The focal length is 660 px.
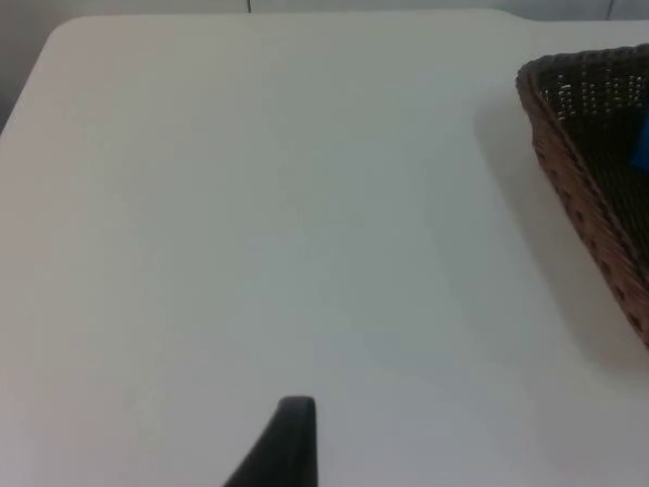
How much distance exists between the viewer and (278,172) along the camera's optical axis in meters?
0.58

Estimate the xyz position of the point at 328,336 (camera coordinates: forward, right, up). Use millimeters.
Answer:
(465, 3, -65)

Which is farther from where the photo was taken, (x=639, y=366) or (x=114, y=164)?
(x=114, y=164)

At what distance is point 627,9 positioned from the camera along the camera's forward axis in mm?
746

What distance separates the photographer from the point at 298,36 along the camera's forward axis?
71.8 cm

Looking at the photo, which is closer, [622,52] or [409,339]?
[409,339]

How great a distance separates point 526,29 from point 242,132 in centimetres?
32.9

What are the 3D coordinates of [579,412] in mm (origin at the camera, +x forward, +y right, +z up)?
(422, 162, -107)

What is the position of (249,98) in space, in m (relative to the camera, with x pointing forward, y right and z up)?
(0.648, -0.072, 0.140)

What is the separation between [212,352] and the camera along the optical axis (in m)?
0.46

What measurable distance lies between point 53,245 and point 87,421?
0.534ft

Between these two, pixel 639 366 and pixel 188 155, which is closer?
pixel 639 366

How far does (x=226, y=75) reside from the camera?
675mm

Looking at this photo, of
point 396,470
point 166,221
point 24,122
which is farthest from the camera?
point 24,122

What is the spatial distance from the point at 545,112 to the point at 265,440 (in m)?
0.45

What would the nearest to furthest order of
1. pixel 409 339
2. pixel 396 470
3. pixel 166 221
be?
1. pixel 396 470
2. pixel 409 339
3. pixel 166 221

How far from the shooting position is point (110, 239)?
53.1cm

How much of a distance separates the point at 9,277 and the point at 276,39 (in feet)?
1.21

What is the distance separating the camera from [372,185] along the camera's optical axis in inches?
22.23

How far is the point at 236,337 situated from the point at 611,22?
0.54 meters

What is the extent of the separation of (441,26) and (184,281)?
413 mm

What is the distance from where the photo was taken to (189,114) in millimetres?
634

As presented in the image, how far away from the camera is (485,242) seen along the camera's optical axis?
51.8 cm
